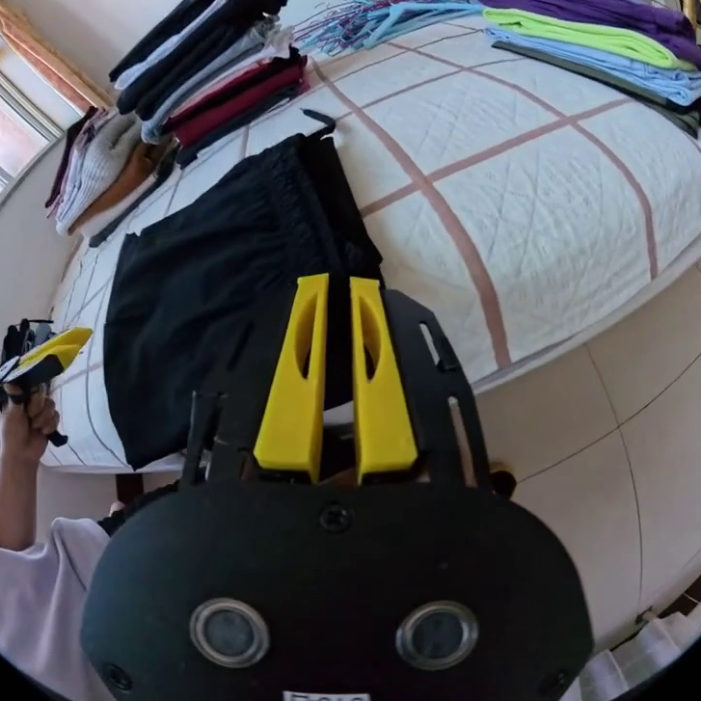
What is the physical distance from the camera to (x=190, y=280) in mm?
245

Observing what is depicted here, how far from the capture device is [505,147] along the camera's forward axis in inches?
6.84

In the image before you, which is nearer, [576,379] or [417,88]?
[417,88]

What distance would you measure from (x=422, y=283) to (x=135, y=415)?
0.324m

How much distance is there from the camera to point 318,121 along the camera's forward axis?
0.291 metres

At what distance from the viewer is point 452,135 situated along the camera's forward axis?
19.8cm

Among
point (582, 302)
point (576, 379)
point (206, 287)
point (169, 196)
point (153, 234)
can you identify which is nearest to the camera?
point (582, 302)

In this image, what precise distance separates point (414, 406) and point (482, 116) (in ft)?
0.990

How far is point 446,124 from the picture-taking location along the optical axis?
0.668 feet

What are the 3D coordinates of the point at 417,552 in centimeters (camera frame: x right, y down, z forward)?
(1.3, 4.0, 4.4)

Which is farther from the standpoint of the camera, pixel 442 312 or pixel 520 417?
pixel 520 417

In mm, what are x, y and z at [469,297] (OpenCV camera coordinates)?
(84, -36, 178)

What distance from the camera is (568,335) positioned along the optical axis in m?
0.189

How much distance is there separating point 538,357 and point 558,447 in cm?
55.8

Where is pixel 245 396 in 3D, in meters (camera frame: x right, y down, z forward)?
(-0.030, 0.014, 0.074)

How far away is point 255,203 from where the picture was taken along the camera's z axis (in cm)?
23.2

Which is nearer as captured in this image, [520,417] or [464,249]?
[464,249]

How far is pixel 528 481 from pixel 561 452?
11.1 cm

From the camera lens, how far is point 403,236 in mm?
192

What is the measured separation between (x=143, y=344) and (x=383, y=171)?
0.316 m

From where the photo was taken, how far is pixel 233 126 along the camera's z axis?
394 millimetres

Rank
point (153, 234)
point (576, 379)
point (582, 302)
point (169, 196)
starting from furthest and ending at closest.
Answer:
point (576, 379) > point (169, 196) > point (153, 234) > point (582, 302)

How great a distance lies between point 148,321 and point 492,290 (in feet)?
1.163
